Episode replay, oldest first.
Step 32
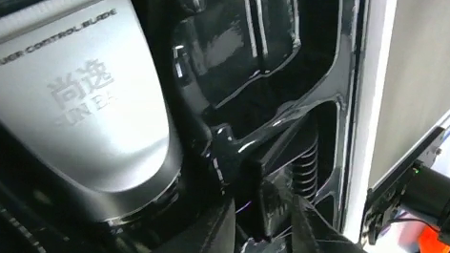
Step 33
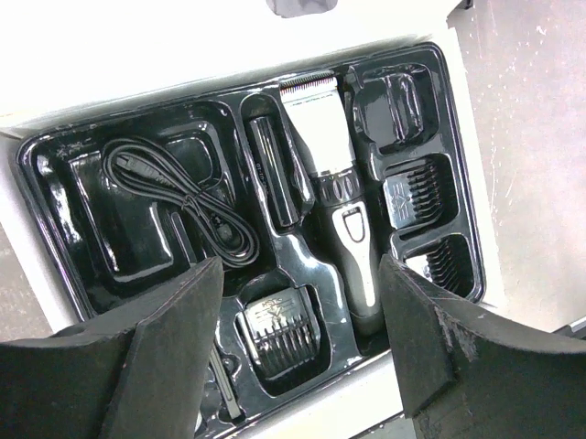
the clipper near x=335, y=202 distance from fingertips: 0.085 meters
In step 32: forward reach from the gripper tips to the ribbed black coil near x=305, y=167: 0.015 meters
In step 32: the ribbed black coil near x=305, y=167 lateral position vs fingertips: right: 0.019 meters
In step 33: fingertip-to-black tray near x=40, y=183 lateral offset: left: 0.128 meters
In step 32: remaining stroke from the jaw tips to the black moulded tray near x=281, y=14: 0.030 meters
